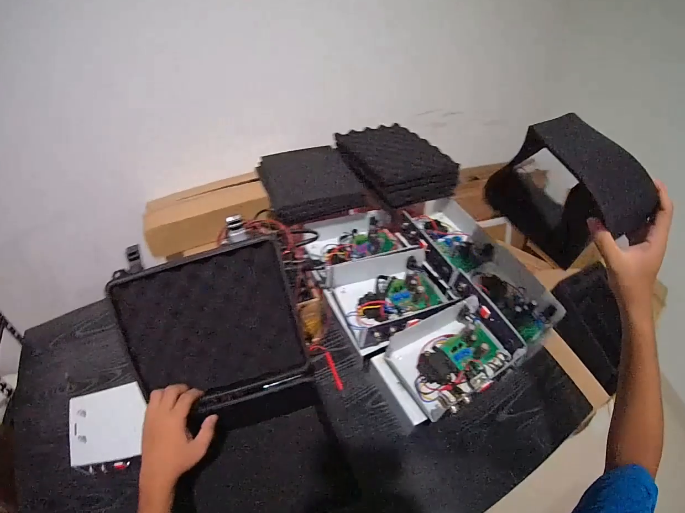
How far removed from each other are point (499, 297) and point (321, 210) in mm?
417

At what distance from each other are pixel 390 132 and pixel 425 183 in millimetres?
187

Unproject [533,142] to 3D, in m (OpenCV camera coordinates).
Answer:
(0.232, -0.141, 0.348)

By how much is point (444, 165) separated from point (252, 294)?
1.731 feet

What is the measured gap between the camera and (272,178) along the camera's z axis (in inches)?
30.57

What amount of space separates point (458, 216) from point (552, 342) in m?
0.37

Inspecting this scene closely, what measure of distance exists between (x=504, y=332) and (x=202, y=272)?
530mm

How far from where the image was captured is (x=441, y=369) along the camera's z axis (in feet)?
1.71

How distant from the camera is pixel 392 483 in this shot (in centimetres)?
46.3

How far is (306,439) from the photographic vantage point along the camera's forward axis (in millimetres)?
499

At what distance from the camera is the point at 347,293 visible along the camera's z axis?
633 millimetres

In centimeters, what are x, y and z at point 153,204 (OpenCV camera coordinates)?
(-61.6, -17.5, 97.9)

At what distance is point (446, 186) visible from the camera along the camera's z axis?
742mm

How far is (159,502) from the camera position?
0.31 metres

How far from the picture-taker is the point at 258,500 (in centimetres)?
41.7

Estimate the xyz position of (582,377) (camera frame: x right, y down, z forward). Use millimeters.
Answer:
(523, 255, 564)

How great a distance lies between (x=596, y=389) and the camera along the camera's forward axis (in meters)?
0.54
